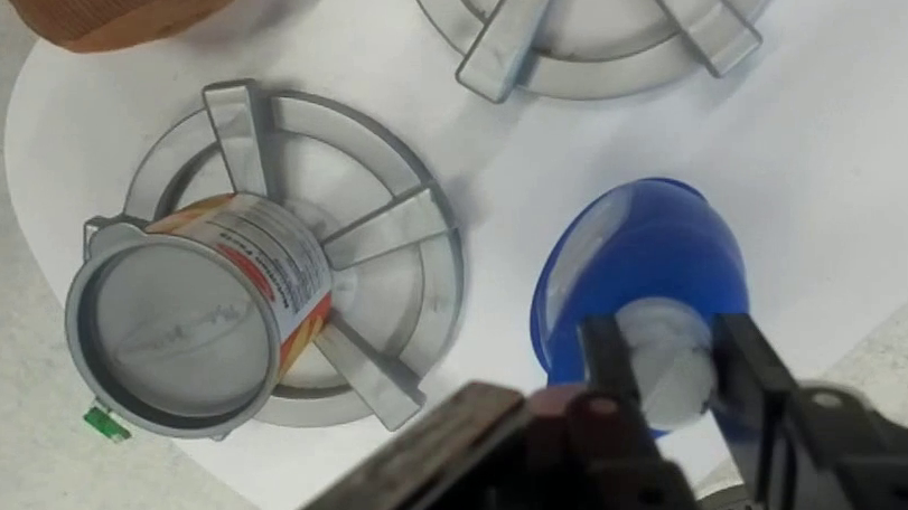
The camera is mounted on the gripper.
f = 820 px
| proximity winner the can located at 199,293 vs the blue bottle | The blue bottle |
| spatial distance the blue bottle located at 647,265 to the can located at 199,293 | 13.1 cm |
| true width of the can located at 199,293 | 6.5 cm |
